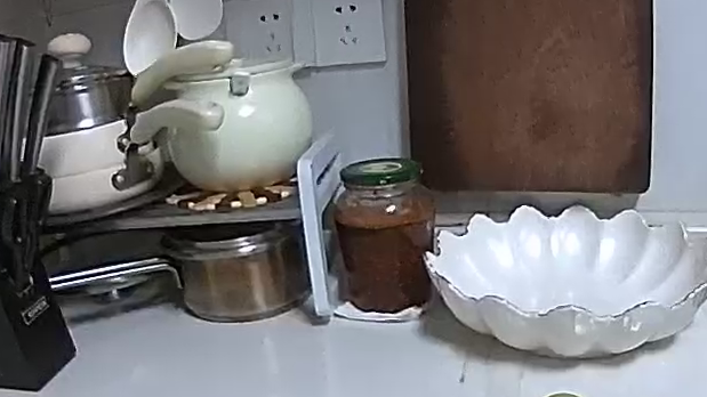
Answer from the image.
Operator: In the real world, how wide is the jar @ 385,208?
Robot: I'd put it at 9.5 cm.
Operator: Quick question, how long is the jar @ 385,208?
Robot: My estimate is 15.5 cm.
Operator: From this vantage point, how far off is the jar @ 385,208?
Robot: 67.8 cm, roughly.
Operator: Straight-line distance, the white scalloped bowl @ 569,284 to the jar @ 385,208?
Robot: 21.6 cm
